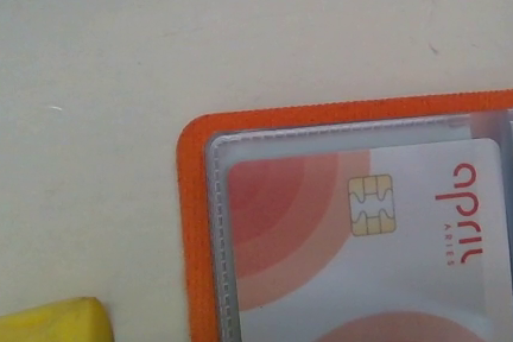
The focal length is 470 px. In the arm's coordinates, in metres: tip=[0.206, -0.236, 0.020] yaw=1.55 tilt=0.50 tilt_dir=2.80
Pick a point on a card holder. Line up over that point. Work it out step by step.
Card holder: pixel (196, 252)
Where the gripper would land: (332, 318)
Gap right in the image ≈ -0.026 m
Gap up in the image ≈ 0.012 m
Image right, in the arm's axes = (cos(yaw), sin(yaw)) = (cos(1.55), sin(1.55)) = (0.021, 1.000)
Image up, in the arm's axes = (-sin(yaw), cos(yaw)) = (-1.000, 0.021)
Move = gap right * image right + gap up * image up = -0.026 * (0.021, 1.000) + 0.012 * (-1.000, 0.021) = (-0.013, -0.026) m
Target = tip + move = (0.206, -0.236) + (-0.013, -0.026) = (0.193, -0.262) m
Length of the move = sqrt((-0.013)^2 + (-0.026)^2) = 0.029 m
Already lined up (within 0.02 m)? 0.029 >= 0.02, so no
